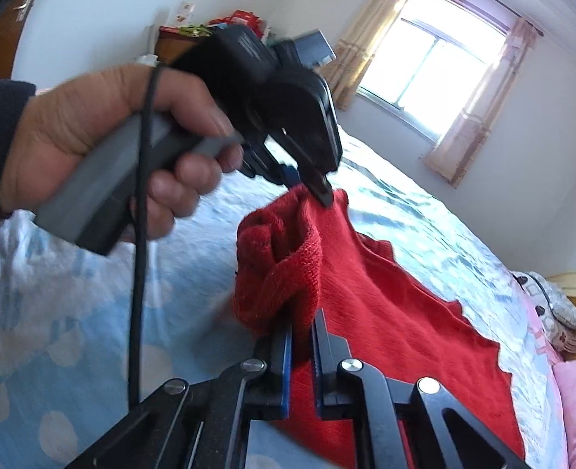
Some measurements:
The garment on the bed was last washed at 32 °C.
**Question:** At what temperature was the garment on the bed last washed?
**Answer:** The garment was last washed at 32 °C.

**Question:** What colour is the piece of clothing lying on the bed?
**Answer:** Red

**Question:** Give me the range from the camera to the sweater seen at (398, 328). Answer in centimeters. Format: JSON
**Answer:** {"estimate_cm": 20.4}

**Question:** Is the gap between the camera and the spot at (109, 317) smaller than 9 centimetres? Format: JSON
**Answer:** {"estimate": false}

**Question:** Estimate depth: the spot at (475, 239). Answer in centimeters. Format: JSON
**Answer:** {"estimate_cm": 99.0}

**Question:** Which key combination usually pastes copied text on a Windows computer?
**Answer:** Ctrl+V

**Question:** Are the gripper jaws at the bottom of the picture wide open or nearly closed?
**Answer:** Nearly closed, with a small gap

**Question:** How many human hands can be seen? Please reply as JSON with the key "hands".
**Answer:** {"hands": 1}

